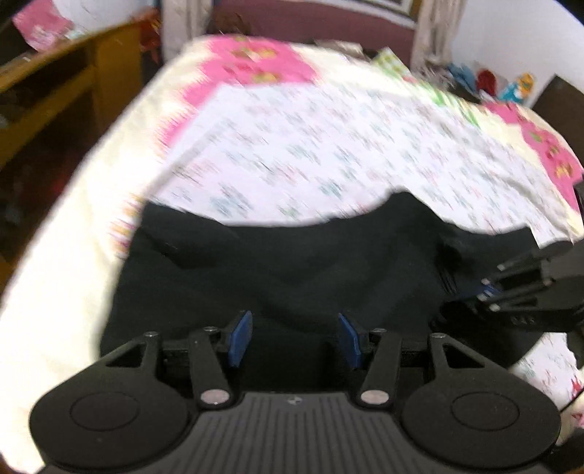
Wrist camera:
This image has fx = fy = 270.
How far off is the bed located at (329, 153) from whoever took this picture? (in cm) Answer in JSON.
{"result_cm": 40.0}
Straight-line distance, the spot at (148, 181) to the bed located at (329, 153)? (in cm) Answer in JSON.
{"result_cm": 26.6}
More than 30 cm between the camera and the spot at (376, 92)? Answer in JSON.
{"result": true}
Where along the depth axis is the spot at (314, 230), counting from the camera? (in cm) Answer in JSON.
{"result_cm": 26.3}
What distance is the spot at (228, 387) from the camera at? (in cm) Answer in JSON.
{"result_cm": 6.5}
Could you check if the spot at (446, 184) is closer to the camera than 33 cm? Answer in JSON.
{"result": false}
